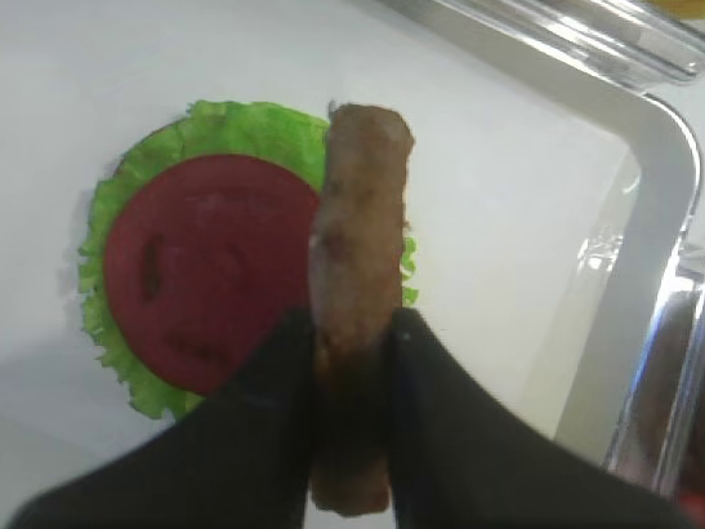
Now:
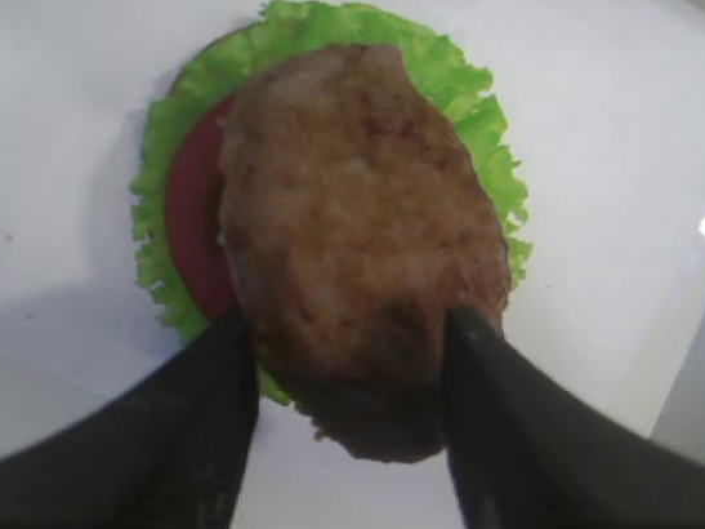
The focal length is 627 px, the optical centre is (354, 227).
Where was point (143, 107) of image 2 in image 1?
[93, 187]
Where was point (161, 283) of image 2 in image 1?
[102, 329]
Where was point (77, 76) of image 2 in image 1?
[41, 164]
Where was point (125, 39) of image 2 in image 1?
[80, 134]
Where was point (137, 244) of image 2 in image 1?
[82, 296]
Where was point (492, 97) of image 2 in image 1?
hidden
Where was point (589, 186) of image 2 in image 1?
[470, 242]
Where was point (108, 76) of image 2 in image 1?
[66, 163]
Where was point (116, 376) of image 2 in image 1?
[66, 414]
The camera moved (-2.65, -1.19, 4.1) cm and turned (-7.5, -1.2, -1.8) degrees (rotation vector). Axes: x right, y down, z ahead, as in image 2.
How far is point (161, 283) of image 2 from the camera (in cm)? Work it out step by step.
In image 1: (102, 329)
Lens distortion: small
Without the rotation = (102, 329) rotated by (7.5, 1.2, 1.8) degrees = (118, 238)
Parallax in y = 238 − 283 = -45 px
Pixels from centre = 238 − 227 = 11 px
Depth = (focal length × move down − pixels from centre × move ahead) ÷ parallax = (627 × (-1.19) − 11 × 4.1) ÷ (-45) = (-746.13 − 45.1) ÷ (-45) = -791.23 ÷ (-45) = 17.6 cm
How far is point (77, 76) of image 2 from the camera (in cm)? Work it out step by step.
In image 1: (41, 164)
Lens distortion: small
Without the rotation = (41, 164) rotated by (7.5, 1.2, 1.8) degrees = (54, 71)
Parallax in x = 54 − 77 = -23 px
Pixels from centre = 54 − 354 = -300 px
Depth = (focal length × move right − pixels from centre × move ahead) ÷ parallax = (627 × (-2.65) − (-300) × 4.1) ÷ (-23) = (-1661.55 − (-1230)) ÷ (-23) = -431.55 ÷ (-23) = 18.8 cm
